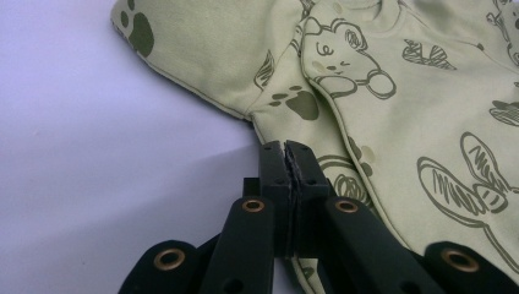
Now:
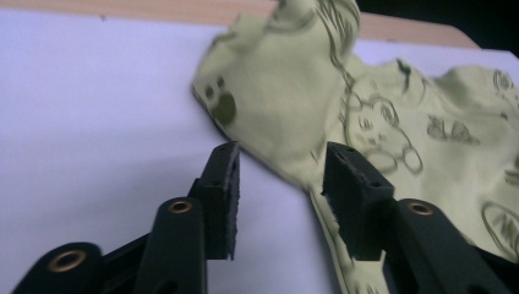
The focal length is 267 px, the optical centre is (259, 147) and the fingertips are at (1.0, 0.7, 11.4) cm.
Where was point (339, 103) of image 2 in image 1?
[292, 28]
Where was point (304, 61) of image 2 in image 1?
out of view
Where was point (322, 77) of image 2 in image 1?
out of view
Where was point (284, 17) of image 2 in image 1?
out of view
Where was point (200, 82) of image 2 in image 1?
[116, 10]
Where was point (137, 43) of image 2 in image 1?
out of view
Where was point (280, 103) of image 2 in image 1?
[202, 21]
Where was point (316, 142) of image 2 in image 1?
[258, 67]
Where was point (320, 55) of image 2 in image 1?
out of view
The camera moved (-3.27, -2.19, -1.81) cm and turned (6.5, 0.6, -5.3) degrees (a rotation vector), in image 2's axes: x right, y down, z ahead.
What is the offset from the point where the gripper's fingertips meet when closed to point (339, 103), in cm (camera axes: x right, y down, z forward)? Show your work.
In image 1: (292, 28)
Lens distortion: small
Without the rotation = (292, 28) rotated by (-6.5, -0.6, 5.3) degrees = (297, 66)
Shift in x = 297 - 339 = -42 px
Pixels from centre = 297 - 259 = 38 px
Depth = (focal length * move right - pixels from centre * move ahead) / shift = (267 * (-3.27) - 38 * (-1.81)) / (-42) = (-873.09 - (-68.78)) / (-42) = -804.31 / (-42) = 19.2 cm
Right of the camera = (x - centre x) * depth / focal length = (339 - 259) * 19.2 / 267 = 5.8 cm
Down from the camera = (y - centre y) * depth / focal length = (103 - 147) * 19.2 / 267 = -3.2 cm
From the fingertips = (right, down, depth) - fingertips = (5.8, -3.2, 19.2) - (1.0, 0.7, 11.4) = (4.8, -3.9, 7.8) cm
Would the fingertips close on that exact spot? no
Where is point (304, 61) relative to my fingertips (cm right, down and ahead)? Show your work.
In image 1: out of view, so can't triangulate
Depth by eye: about 13.7 cm
Right of the camera = (x - centre x) * depth / focal length = (304 - 259) * 13.7 / 267 = 2.3 cm
Down from the camera = (y - centre y) * depth / focal length = (61 - 147) * 13.7 / 267 = -4.4 cm
From the fingertips = (right, down, depth) - fingertips = (2.3, -4.4, 13.7) - (1.0, 0.7, 11.4) = (1.3, -5.1, 2.3) cm
Would the fingertips close on that exact spot? no
